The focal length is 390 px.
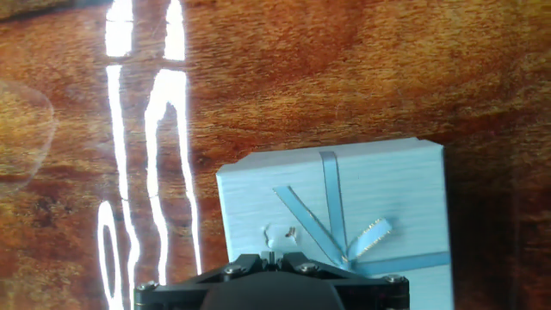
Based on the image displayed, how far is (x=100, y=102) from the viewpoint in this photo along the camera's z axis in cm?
38.2

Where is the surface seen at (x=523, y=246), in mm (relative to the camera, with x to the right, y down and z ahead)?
(203, 78, 322)

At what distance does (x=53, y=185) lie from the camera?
1.343 feet

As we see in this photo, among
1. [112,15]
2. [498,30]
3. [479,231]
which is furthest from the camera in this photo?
[112,15]

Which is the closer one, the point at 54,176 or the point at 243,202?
the point at 243,202

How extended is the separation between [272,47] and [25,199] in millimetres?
313

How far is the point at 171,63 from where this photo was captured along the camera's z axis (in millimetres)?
360

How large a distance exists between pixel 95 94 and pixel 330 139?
0.23 meters

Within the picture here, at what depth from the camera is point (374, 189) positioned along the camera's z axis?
10.04 inches

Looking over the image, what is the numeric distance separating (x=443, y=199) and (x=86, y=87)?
1.100 ft

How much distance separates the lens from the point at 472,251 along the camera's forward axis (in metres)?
0.33

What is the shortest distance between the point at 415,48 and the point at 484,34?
5.1 centimetres

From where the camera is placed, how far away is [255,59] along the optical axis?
1.128ft

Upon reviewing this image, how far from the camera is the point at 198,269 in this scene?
39.1 centimetres

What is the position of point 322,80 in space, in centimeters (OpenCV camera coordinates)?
(3.8, -6.1, 33.5)

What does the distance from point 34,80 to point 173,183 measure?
0.18 meters

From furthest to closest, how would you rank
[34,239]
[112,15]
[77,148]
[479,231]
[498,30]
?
1. [34,239]
2. [77,148]
3. [112,15]
4. [479,231]
5. [498,30]

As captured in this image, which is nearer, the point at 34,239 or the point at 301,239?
the point at 301,239

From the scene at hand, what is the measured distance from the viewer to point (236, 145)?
14.18 inches

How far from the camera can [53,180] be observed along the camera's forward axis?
408mm

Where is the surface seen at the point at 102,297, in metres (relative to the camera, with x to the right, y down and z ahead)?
(-0.188, 0.157, 0.421)

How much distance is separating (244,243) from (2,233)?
33.4 cm

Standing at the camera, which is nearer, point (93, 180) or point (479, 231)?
point (479, 231)
